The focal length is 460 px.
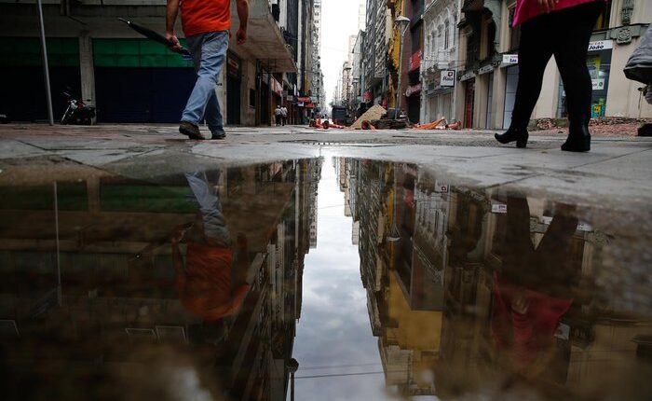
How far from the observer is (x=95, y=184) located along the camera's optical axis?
159 centimetres

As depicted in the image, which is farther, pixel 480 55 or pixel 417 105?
pixel 417 105

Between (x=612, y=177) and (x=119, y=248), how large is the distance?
1.86 m

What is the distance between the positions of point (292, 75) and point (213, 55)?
44.3 meters

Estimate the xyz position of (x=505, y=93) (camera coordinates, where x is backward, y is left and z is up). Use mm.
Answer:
(-18094, -7077, 4210)

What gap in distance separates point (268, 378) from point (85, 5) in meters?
15.4

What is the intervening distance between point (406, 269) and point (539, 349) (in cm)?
35

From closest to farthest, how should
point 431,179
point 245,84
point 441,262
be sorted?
point 441,262 → point 431,179 → point 245,84

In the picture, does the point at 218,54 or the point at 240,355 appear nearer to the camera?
the point at 240,355

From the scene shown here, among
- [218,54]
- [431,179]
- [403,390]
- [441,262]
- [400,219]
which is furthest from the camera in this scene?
[218,54]

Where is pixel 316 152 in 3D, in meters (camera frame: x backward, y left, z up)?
(-3.28, 0.07, 0.34)

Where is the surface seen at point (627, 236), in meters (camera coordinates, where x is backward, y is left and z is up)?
(-0.97, -0.64, -0.08)

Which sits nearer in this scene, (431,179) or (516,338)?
(516,338)

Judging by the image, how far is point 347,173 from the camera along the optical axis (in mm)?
2287

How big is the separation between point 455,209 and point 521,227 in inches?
9.8

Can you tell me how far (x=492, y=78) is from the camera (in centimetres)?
1931

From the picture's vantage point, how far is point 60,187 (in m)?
1.51

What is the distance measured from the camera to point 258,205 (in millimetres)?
1321

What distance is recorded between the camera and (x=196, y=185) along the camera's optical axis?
1593mm

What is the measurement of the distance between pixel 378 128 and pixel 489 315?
1699 cm

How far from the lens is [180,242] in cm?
90

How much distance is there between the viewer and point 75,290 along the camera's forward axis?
643mm

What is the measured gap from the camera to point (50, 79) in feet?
46.5
